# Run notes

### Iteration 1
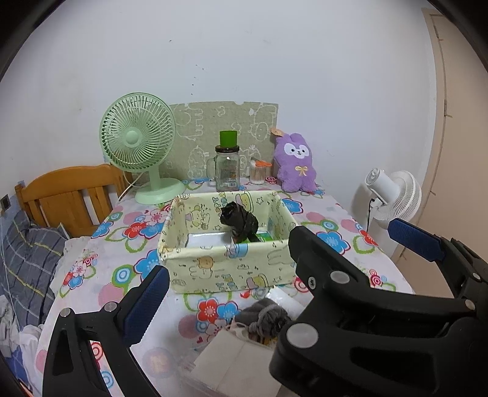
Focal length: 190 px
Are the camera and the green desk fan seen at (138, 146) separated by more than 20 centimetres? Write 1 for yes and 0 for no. 1
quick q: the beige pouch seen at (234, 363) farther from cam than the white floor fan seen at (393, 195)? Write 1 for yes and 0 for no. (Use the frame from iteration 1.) 0
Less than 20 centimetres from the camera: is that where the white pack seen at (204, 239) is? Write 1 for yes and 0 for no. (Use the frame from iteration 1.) 0

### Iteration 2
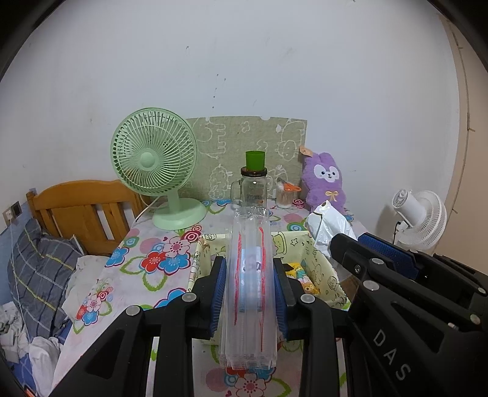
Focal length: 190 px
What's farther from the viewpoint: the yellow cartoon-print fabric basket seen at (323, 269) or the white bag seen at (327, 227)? The yellow cartoon-print fabric basket.
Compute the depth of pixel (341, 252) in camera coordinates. The depth is 10.7 centimetres.
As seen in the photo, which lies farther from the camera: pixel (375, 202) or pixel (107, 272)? Farther: pixel (375, 202)

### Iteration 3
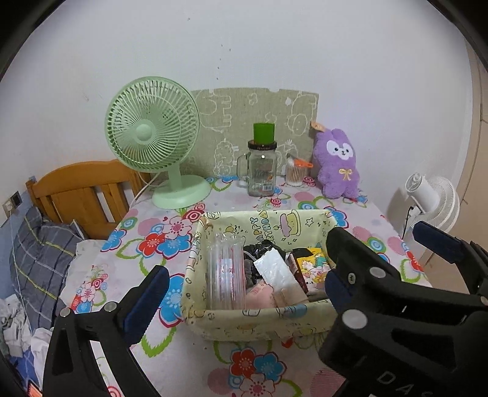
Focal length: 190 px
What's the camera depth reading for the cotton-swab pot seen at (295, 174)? Close to 52.4 centimetres.

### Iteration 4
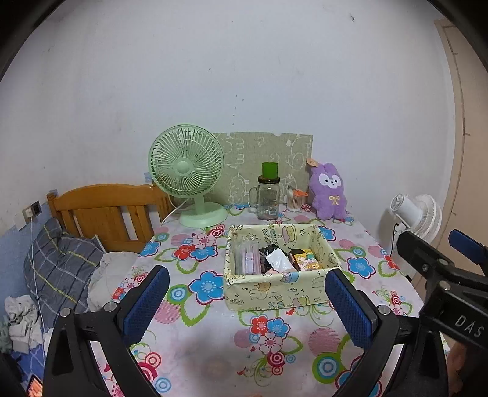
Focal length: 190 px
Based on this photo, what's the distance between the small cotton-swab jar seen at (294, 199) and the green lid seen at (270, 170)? About 16.1 centimetres.
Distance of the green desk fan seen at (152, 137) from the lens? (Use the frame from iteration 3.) That's 30.9 centimetres.
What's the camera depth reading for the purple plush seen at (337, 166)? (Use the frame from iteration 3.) I'd say 46.2 centimetres.
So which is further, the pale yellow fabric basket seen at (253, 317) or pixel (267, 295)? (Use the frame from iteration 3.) My answer is pixel (267, 295).
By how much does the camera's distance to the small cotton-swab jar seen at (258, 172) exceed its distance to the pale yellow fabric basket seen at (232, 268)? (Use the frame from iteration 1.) Roughly 38.1 centimetres.
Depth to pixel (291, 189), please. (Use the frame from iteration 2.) It's roughly 54.0 centimetres from the lens.
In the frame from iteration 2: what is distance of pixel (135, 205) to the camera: Approximately 60.6 centimetres.
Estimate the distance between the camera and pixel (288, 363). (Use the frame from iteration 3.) That's 17.4 centimetres.
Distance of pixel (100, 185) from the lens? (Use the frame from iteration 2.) Estimated at 56.3 centimetres.
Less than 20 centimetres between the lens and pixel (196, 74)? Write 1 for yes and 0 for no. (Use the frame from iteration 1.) 0
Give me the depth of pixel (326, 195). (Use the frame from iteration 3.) Depth: 48.7 centimetres.
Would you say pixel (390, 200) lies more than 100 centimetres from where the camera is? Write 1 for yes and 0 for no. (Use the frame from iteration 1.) 0
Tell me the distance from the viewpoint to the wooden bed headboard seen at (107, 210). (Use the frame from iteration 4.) 73.7 centimetres from the camera.
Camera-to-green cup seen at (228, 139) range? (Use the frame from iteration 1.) It's 50.5 centimetres away.
